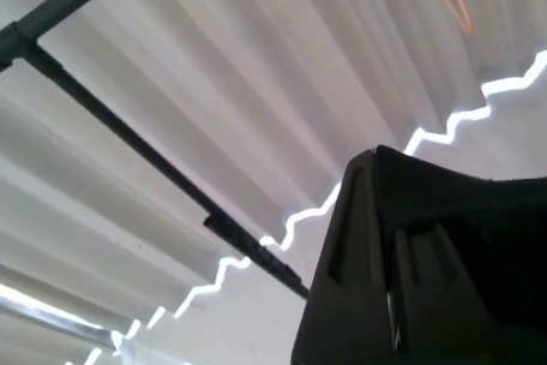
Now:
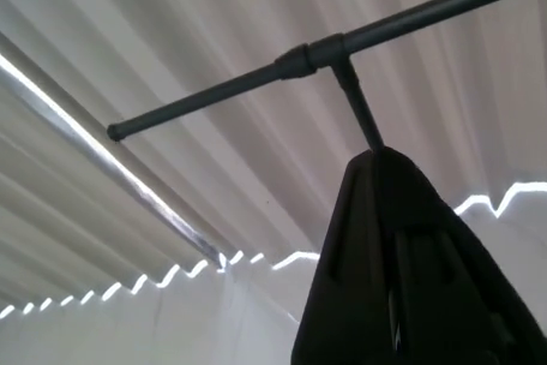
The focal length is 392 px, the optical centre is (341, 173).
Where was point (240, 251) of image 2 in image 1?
[136, 320]
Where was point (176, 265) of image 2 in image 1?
[68, 363]
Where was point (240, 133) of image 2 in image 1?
[79, 192]
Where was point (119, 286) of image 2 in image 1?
out of view
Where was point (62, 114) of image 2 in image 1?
out of view
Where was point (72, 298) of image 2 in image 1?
out of view
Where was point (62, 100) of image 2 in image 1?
out of view
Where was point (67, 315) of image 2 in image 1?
out of view
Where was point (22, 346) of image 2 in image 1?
out of view
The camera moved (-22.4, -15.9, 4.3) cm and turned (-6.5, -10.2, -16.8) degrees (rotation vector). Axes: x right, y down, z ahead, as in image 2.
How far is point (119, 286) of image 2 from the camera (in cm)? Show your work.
In image 1: out of view, so can't triangulate
Depth ≈ 197.1 cm
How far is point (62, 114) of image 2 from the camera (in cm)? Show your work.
In image 1: out of view, so can't triangulate
Depth ≈ 124.1 cm
